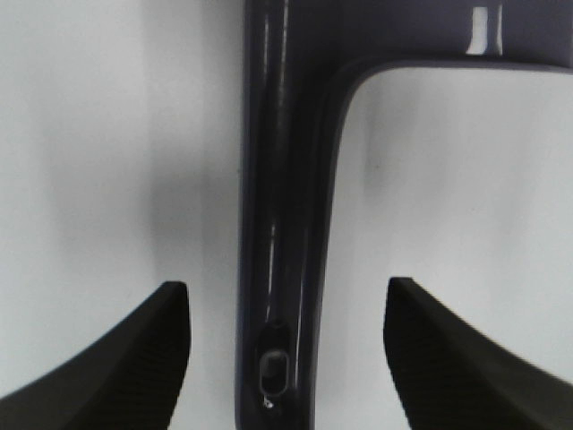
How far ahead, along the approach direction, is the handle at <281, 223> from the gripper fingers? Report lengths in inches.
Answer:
1.9 inches
